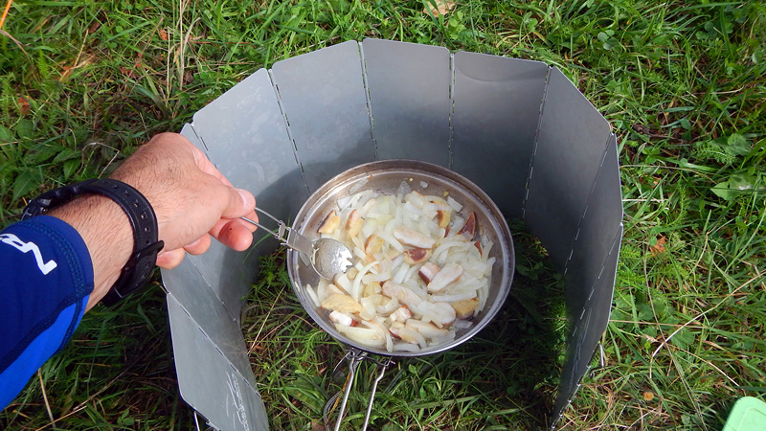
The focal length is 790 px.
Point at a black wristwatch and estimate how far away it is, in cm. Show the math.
Position in the image: (136, 218)
Opposite edges: (65, 186), (153, 268)
Apparent size = sqrt((153 - 65)**2 + (268 - 186)**2) = 120 px
Actual size ~ 7.3 cm
Distance = focal length * actual size / apparent size = 790 * 7.3 / 120 = 48.1 cm
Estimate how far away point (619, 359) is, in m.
0.603
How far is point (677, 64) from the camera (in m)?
0.711
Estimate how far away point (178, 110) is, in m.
0.700
